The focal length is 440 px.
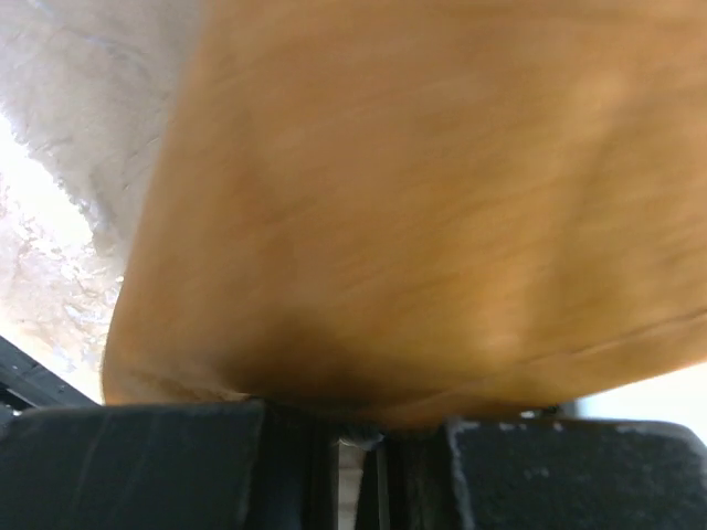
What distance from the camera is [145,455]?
3.1 centimetres

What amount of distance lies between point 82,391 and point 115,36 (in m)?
0.184

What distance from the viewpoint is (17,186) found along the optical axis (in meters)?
0.181

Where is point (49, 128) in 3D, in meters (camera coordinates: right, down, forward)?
(-0.130, -0.059, 0.178)

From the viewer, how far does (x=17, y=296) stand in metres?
0.201

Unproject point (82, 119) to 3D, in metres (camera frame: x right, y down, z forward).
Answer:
(-0.119, -0.065, 0.182)

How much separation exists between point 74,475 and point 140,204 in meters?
0.205

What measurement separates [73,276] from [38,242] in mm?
22

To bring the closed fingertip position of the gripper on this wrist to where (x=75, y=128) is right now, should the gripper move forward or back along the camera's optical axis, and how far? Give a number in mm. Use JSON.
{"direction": "forward", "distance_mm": 33}

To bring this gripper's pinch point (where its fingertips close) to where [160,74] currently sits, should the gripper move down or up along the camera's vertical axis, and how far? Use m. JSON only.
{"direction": "up", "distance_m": 0.105}

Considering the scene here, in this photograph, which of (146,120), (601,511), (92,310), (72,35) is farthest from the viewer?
(92,310)

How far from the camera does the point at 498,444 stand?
32 millimetres

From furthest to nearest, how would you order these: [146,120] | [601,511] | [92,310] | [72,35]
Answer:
[92,310] > [146,120] > [72,35] > [601,511]

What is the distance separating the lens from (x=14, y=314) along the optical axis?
0.204 metres

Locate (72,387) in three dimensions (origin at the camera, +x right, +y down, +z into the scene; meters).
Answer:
(-0.159, 0.063, 0.236)

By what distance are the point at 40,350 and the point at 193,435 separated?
241 mm

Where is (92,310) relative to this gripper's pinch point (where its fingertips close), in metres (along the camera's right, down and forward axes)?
(-0.138, 0.002, 0.073)

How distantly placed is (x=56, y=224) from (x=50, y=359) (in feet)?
0.249

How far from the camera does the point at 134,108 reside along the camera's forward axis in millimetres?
190

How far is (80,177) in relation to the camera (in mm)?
191

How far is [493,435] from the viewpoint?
1.26 inches

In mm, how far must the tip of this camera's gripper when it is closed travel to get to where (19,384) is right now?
192

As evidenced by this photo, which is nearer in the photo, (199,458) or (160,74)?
(199,458)

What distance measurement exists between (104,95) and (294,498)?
0.190 metres

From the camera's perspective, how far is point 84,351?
231 mm

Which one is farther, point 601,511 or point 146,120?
point 146,120

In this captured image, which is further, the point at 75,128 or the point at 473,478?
the point at 75,128
